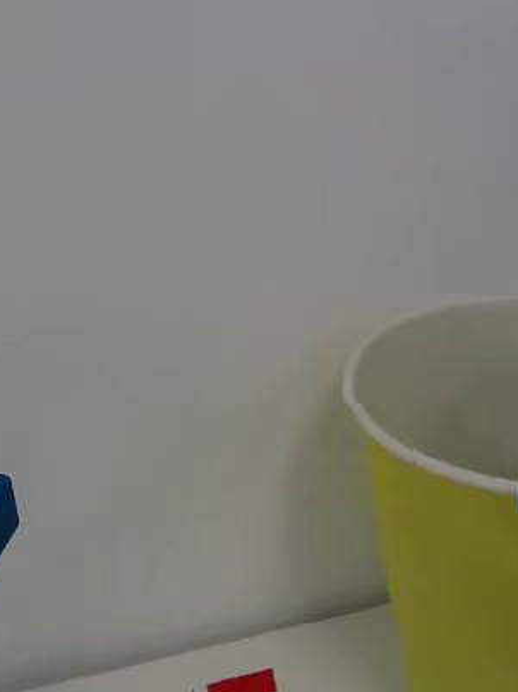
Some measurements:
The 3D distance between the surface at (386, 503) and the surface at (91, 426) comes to 19.6 centimetres.
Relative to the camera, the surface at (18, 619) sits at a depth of 48.7 centimetres.
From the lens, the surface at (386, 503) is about 34.4 centimetres away.
